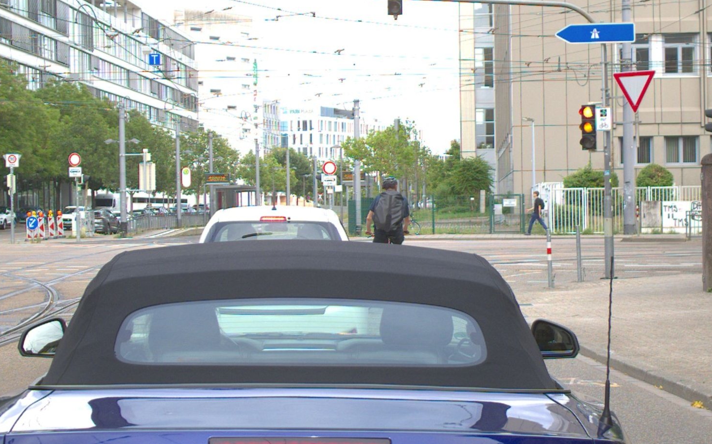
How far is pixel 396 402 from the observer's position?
4.10 meters

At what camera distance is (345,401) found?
4118 millimetres

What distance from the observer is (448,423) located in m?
4.11

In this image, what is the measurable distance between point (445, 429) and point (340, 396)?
31cm

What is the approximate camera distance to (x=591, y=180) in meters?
74.1

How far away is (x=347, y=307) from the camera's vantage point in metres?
4.57

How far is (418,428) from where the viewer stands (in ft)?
13.1

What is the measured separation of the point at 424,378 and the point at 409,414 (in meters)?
0.48

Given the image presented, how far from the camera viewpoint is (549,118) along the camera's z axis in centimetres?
8003

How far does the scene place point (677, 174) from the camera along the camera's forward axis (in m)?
73.9

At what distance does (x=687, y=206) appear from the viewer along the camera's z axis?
226 feet

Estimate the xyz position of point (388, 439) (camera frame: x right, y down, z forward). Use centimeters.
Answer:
(8, 50, 385)

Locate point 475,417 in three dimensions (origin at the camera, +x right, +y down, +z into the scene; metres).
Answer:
(0.30, 0.48, 4.16)

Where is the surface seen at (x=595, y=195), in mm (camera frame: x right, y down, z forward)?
(10589, -1159, 73871)
